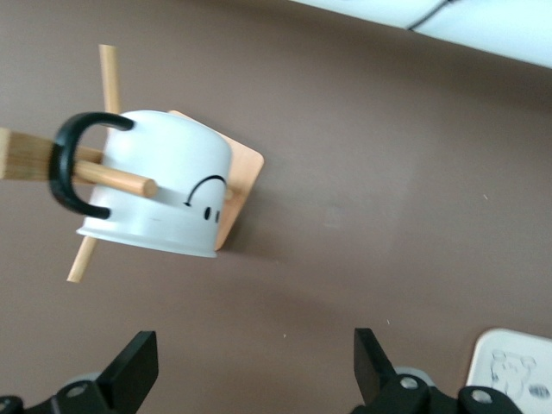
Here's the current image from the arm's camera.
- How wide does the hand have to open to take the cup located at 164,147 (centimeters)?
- I'd estimate 10.8 centimeters.
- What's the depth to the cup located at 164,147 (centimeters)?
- The camera is 21.1 centimeters from the cup located at 164,147.
